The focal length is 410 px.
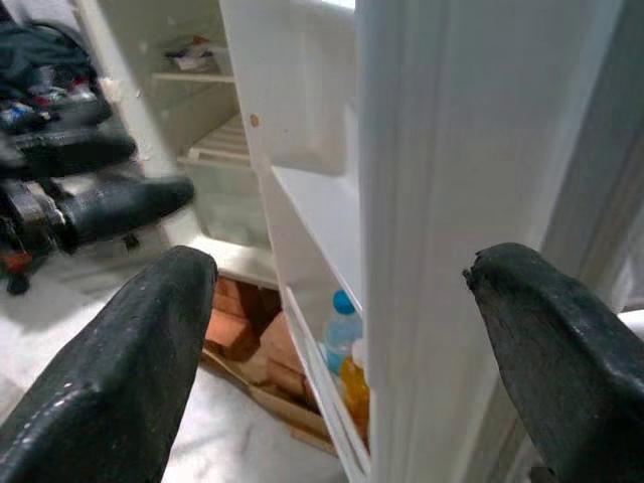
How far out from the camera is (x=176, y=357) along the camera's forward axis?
75 mm

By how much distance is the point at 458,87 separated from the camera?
150 millimetres

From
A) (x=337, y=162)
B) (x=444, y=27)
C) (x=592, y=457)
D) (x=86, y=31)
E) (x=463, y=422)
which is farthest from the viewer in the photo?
(x=86, y=31)

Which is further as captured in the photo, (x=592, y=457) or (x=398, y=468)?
(x=398, y=468)

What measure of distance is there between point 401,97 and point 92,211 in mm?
174

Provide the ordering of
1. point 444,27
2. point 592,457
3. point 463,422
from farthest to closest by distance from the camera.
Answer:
point 463,422 → point 444,27 → point 592,457

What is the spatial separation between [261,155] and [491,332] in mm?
442

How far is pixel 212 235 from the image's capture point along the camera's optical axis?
3.459ft

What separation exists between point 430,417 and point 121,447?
26.9cm

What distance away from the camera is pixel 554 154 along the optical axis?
15.1cm

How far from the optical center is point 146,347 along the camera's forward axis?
0.208ft

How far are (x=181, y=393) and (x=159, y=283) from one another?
22 mm

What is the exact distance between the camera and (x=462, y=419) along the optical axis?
27.4 cm

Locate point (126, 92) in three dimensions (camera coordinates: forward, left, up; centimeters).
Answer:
(78.0, 38.1, 28.1)

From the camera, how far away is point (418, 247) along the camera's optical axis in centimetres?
19.6

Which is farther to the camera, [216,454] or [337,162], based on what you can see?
[216,454]

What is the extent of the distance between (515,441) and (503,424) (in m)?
0.025

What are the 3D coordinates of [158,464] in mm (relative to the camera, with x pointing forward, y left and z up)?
(68, 28, -39)

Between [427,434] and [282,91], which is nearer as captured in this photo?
[427,434]

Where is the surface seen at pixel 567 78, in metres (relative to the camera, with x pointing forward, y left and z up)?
(0.136, -0.084, 0.054)

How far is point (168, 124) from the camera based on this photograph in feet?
2.894

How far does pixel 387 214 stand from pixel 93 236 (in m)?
0.160

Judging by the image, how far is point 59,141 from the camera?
263 millimetres
